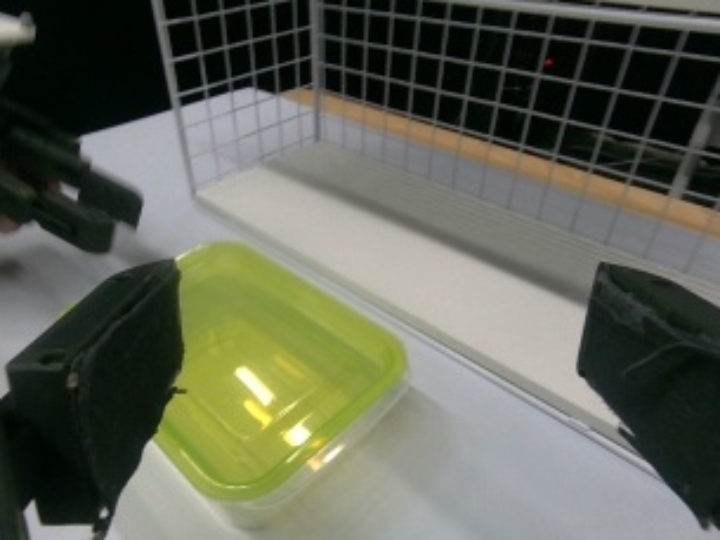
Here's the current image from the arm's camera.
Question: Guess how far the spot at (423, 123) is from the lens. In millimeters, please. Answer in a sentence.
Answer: I'd say 583 mm.

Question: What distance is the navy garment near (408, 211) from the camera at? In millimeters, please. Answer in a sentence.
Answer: I don't see any navy garment in this image.

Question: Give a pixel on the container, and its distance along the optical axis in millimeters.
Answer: (265, 373), 283 mm

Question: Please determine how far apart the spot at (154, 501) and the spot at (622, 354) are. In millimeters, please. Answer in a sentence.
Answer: That's roughly 214 mm.

